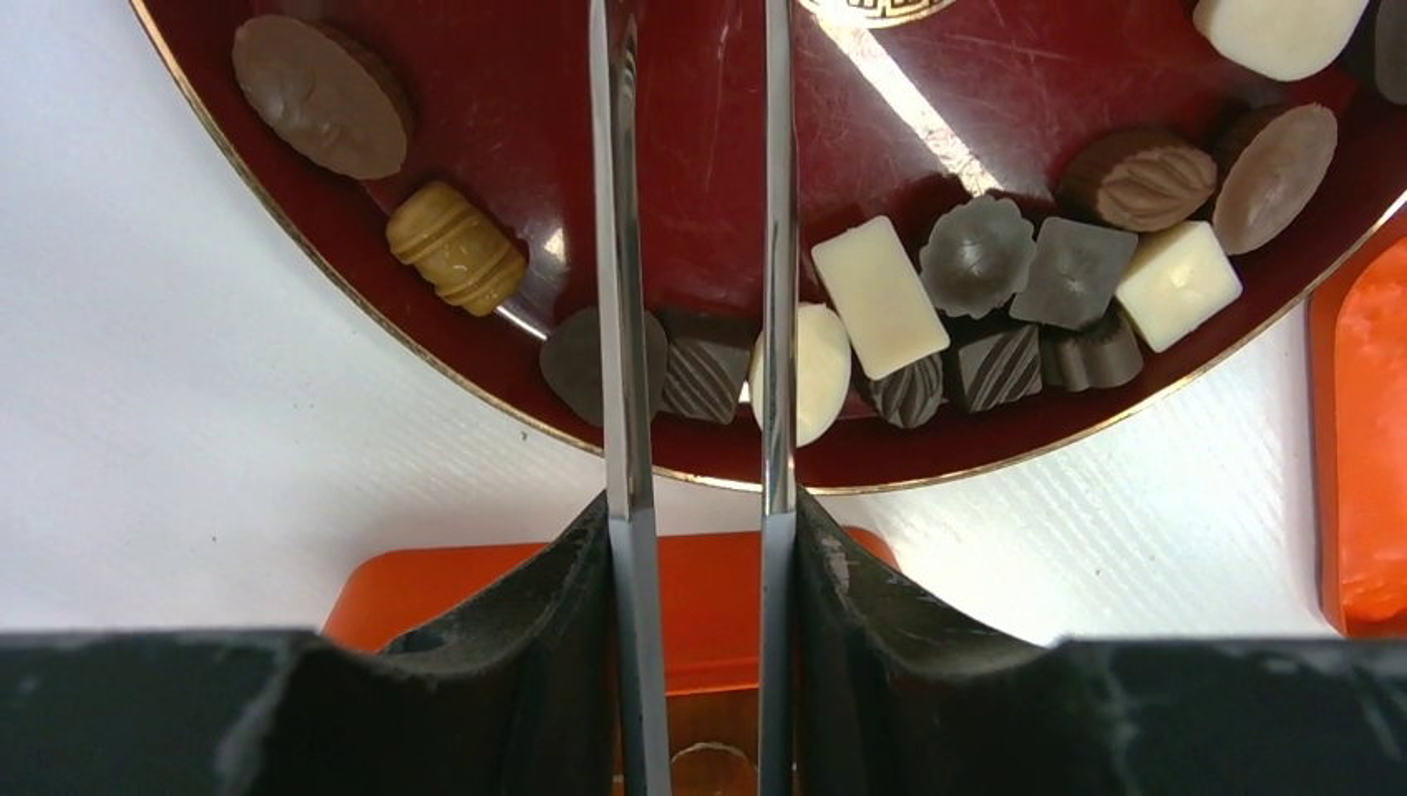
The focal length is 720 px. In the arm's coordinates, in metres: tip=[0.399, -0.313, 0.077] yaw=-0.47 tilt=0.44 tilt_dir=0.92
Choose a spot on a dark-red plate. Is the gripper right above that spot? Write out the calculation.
Dark-red plate: at (954, 103)
Going straight down, the gripper lands at: (692, 400)
Error right in the picture ≈ 0.066 m
Error up in the picture ≈ 0.071 m
Picture right, in the arm's axes = (cos(yaw), sin(yaw)) = (cos(-0.47), sin(-0.47)) = (0.892, -0.453)
Picture up, in the arm's axes = (-sin(yaw), cos(yaw)) = (0.453, 0.892)
Move = error right × picture right + error up × picture up = 0.066 × (0.892, -0.453) + 0.071 × (0.453, 0.892) = (0.091, 0.033) m
New position = tip + move = (0.399, -0.313) + (0.091, 0.033) = (0.490, -0.280) m
Length of the move = √(0.091² + 0.033²) = 0.097 m
Lined up (within 0.02 m)? 0.097 ≥ 0.02, so no
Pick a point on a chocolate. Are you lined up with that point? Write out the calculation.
Chocolate: at (324, 95)
Going straight down, the gripper lands at: (692, 400)
Error right in the picture ≈ -0.075 m
Error up in the picture ≈ 0.075 m
Picture right, in the arm's axes = (cos(yaw), sin(yaw)) = (cos(-0.47), sin(-0.47)) = (0.892, -0.453)
Picture up, in the arm's axes = (-sin(yaw), cos(yaw)) = (0.453, 0.892)
Move = error right × picture right + error up × picture up = -0.075 × (0.892, -0.453) + 0.075 × (0.453, 0.892) = (-0.033, 0.101) m
New position = tip + move = (0.399, -0.313) + (-0.033, 0.101) = (0.366, -0.212) m
Length of the move = √((-0.033)² + 0.101²) = 0.106 m
Lined up (within 0.02 m)? 0.106 ≥ 0.02, so no
